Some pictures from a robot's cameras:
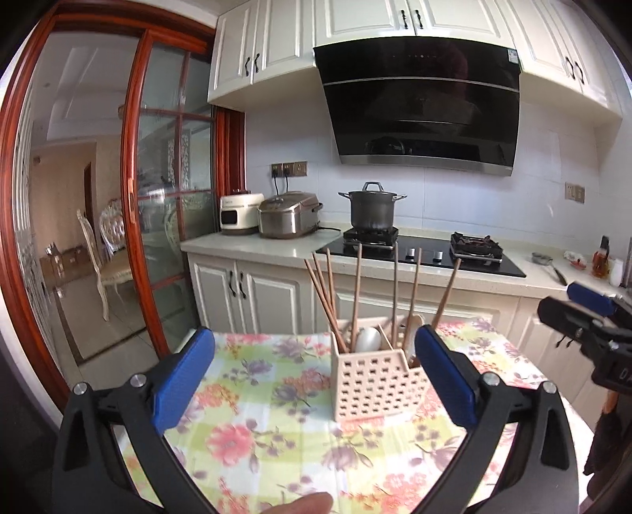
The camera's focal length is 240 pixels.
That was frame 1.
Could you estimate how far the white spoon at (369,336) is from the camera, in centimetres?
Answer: Relative to the camera, the white spoon at (369,336) sits at a depth of 33.7 cm.
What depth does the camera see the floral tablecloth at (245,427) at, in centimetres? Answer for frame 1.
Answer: Measured from the camera, the floral tablecloth at (245,427) is 30.4 cm away.
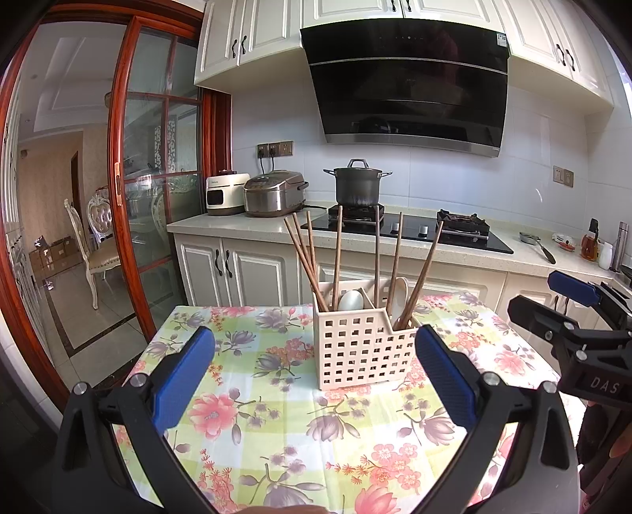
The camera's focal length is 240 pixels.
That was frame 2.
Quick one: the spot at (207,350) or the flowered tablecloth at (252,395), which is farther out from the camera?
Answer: Ranking the flowered tablecloth at (252,395) and the spot at (207,350) by depth, the farther comes out as the flowered tablecloth at (252,395).
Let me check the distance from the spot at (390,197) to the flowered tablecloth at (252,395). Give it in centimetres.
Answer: The segment joining the spot at (390,197) and the flowered tablecloth at (252,395) has a length of 117.8 cm.
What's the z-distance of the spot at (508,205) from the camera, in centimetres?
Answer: Along the camera's viewing axis, the spot at (508,205) is 98.1 cm out.
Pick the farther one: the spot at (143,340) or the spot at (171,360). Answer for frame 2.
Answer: Of the spot at (143,340) and the spot at (171,360), the one with the larger depth is the spot at (143,340).
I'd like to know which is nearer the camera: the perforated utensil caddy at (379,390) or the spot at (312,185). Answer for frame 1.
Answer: Out of the perforated utensil caddy at (379,390) and the spot at (312,185), closest to the camera is the perforated utensil caddy at (379,390).
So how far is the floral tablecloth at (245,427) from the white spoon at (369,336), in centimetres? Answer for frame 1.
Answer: Straight-line distance, the floral tablecloth at (245,427) to the white spoon at (369,336): 24.2 cm.
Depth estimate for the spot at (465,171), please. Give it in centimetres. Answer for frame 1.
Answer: From the lens, the spot at (465,171) is about 101.6 cm away.
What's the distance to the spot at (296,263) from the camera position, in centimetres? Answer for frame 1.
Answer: From where the picture was taken, the spot at (296,263) is about 88.0 cm away.
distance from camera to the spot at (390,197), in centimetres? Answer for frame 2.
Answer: Relative to the camera, the spot at (390,197) sits at a depth of 123.8 cm.
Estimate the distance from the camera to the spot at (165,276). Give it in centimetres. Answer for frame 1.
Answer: The range from the camera to the spot at (165,276) is 127.0 cm.
